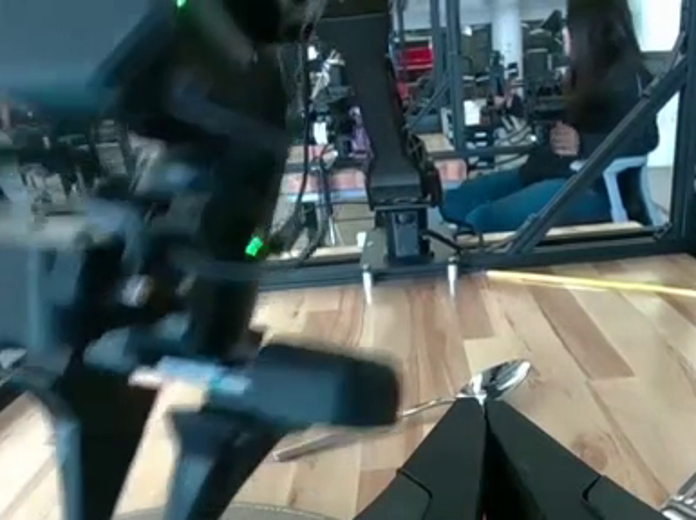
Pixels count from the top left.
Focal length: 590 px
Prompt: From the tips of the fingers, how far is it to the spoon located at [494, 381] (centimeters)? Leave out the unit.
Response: 35.6

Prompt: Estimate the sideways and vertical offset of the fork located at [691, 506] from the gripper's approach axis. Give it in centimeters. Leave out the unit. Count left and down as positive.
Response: (-13.4, 15.2)

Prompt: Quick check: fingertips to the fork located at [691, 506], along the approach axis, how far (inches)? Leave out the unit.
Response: 7.2

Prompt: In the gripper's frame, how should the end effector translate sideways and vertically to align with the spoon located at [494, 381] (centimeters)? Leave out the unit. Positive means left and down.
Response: (-3.4, 14.0)

